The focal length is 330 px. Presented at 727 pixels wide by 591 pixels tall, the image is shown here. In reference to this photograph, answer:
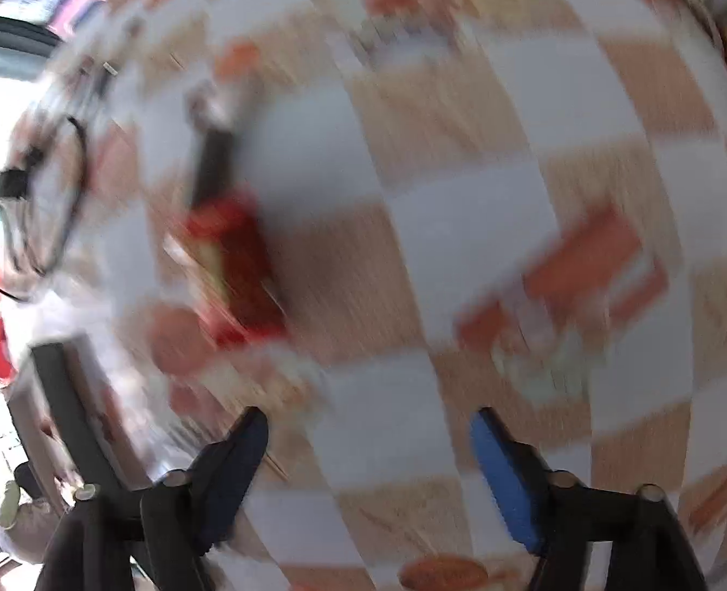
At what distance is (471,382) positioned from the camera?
13.9cm

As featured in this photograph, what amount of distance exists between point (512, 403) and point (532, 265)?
0.203 feet

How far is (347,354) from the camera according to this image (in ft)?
0.497

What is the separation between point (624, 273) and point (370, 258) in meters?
0.118

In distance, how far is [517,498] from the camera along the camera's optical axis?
0.064 metres

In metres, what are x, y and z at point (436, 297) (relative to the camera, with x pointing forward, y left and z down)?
(0.140, -0.031, 0.000)

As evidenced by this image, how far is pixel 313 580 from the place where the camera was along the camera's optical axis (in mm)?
171

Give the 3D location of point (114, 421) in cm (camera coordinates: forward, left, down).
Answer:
(20.6, 20.8, 9.8)

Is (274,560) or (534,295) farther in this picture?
(274,560)

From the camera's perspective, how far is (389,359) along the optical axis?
0.147 meters

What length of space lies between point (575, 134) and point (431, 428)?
15.4 cm

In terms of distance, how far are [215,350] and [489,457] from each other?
5.79 inches

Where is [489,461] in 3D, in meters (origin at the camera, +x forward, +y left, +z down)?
(0.086, -0.038, 0.049)

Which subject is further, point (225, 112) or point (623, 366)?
point (225, 112)

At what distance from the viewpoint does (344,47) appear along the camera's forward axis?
0.460 ft

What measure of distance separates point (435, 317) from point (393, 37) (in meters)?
0.144

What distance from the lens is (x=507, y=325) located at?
0.133 m

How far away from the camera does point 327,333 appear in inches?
6.03

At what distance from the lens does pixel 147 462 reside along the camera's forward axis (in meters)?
0.199

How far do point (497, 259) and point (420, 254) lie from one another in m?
0.033
